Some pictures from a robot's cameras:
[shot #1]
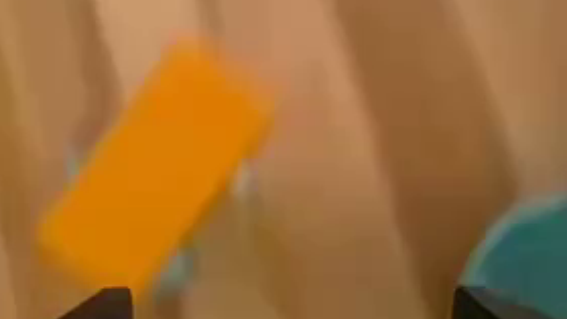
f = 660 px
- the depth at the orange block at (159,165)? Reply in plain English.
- 15.3 cm from the camera.
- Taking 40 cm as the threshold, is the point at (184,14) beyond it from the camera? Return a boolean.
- False
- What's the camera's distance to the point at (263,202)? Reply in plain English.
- 25.6 cm from the camera.
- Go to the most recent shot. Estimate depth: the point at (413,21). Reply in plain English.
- 25.3 cm or so.
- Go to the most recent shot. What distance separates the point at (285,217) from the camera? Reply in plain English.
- The camera is 25.5 cm from the point at (285,217).
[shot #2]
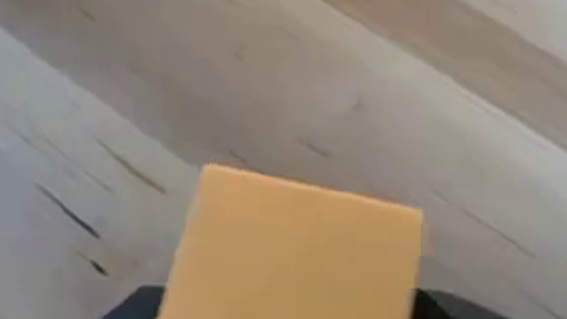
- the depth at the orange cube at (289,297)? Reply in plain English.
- Depth: 8.5 cm.
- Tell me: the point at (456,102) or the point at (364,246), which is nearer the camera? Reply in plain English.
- Looks like the point at (364,246).
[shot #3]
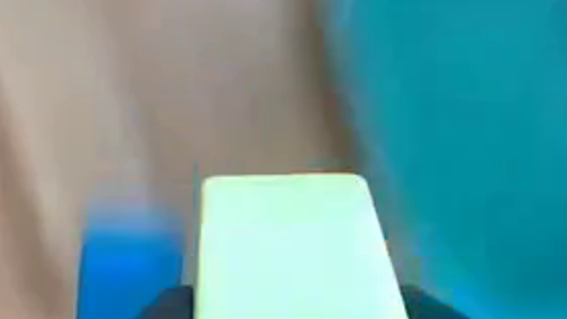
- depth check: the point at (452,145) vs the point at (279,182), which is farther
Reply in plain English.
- The point at (452,145).
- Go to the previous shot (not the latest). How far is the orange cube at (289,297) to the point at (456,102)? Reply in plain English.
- 6.2 cm or so.
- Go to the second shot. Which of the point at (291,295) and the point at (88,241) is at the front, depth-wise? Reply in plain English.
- The point at (291,295) is closest.
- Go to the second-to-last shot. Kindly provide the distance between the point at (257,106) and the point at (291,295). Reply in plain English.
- Looks like 5.0 cm.
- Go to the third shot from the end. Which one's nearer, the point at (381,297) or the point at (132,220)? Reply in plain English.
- Should be the point at (132,220).
